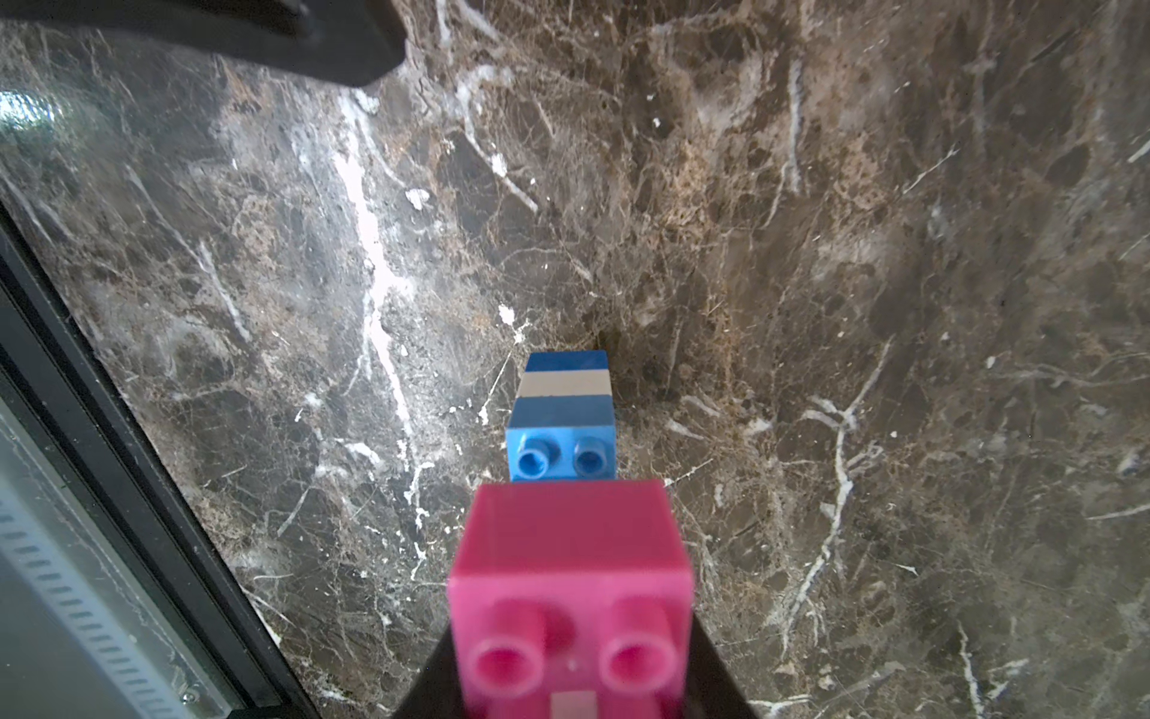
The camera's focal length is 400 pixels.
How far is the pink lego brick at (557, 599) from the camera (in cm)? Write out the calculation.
Physical span ≈ 3.5 cm
Edge pixels: (448, 599), (691, 599)
Span in the image = 691 − 448 = 243 px
Depth = focal length × physical span ÷ span in the image = 400 × 3.5 ÷ 243 = 5.8 cm
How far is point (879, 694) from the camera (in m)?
0.304
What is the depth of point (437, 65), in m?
0.165
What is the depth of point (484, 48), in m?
0.163
